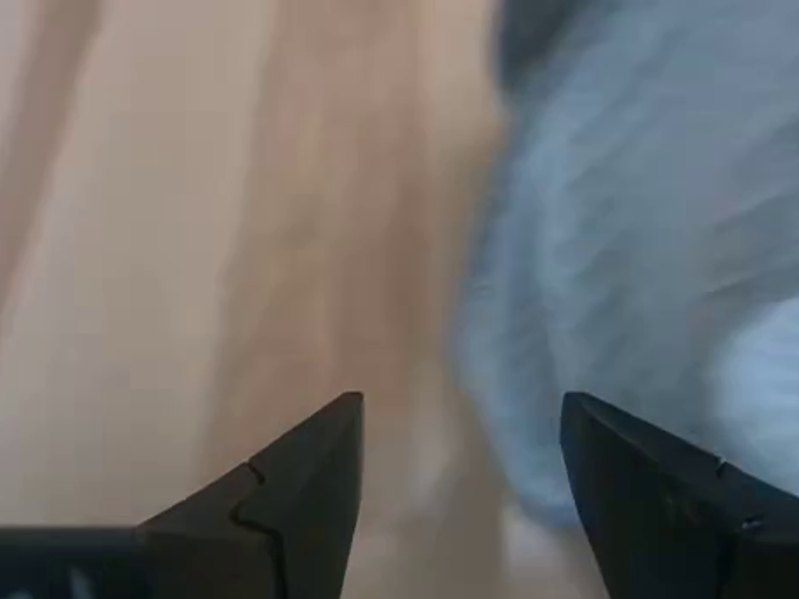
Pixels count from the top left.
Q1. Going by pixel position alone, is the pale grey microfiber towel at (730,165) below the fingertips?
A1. no

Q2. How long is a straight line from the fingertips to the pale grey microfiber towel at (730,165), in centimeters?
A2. 10 cm

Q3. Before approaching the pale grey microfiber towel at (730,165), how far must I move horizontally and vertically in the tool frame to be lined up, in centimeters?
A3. right by 7 cm and up by 4 cm

